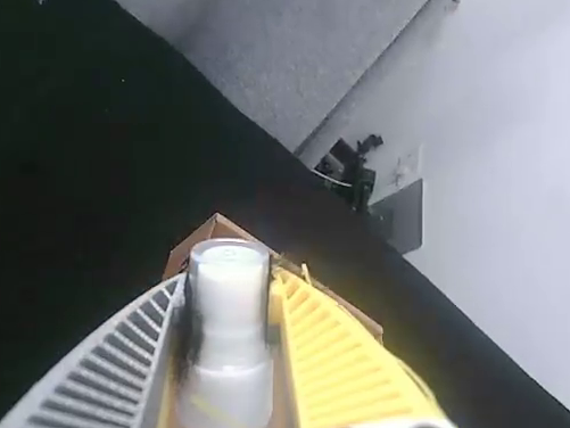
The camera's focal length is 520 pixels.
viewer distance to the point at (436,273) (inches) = 52
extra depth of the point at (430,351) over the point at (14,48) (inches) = 7
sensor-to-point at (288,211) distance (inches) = 18
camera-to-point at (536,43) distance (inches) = 58
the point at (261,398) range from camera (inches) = 5
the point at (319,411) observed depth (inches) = 3
